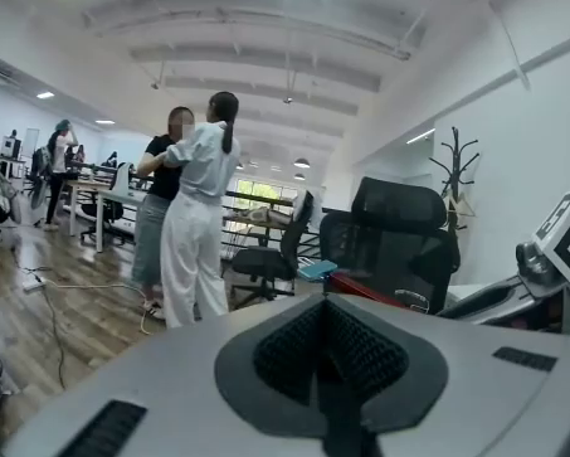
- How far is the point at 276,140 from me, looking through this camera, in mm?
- 5389 mm
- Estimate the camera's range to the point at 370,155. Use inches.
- 121 in
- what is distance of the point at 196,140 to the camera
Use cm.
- 90 cm
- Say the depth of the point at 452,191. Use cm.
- 94 cm
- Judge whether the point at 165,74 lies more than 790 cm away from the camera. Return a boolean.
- false
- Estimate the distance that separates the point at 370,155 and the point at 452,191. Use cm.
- 247 cm
